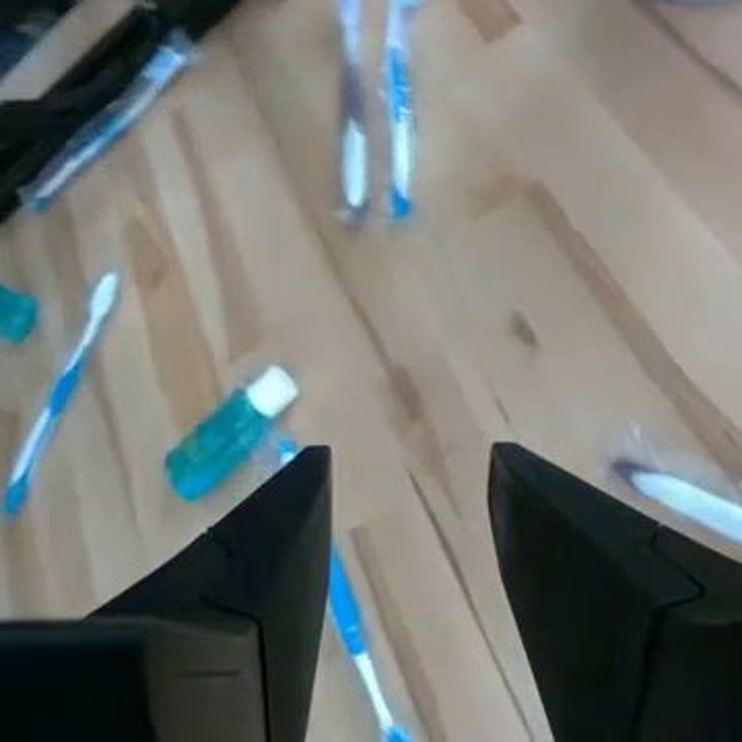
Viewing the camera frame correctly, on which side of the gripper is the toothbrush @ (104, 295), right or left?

left

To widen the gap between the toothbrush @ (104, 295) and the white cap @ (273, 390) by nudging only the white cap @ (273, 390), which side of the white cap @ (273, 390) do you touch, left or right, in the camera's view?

left

